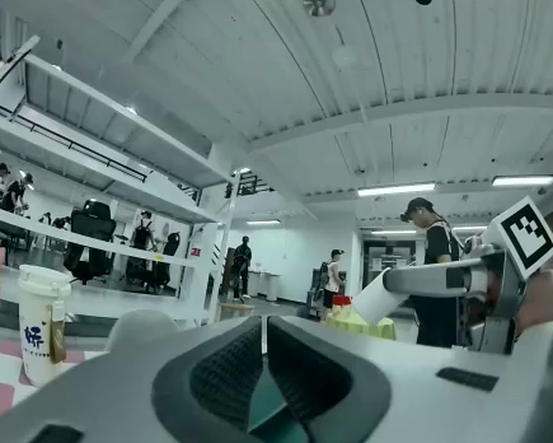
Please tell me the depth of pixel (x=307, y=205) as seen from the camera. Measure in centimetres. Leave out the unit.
431.1
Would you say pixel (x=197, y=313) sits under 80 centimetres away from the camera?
No.
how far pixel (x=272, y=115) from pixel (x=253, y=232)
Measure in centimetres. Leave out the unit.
352.0
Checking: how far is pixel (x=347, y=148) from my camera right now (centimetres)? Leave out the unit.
264.8
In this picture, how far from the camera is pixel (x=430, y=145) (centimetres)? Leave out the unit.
222.8
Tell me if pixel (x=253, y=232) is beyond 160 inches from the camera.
Yes.
